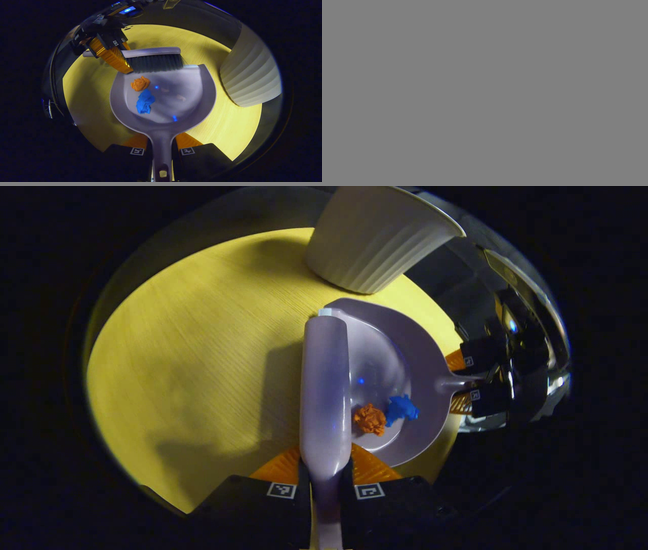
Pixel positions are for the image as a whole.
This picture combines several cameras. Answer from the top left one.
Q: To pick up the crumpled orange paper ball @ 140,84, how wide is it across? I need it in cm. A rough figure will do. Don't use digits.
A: Four centimetres
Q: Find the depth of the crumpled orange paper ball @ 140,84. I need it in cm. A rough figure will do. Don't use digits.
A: Seventeen centimetres
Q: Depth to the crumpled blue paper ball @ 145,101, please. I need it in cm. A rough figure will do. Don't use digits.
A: Sixteen centimetres
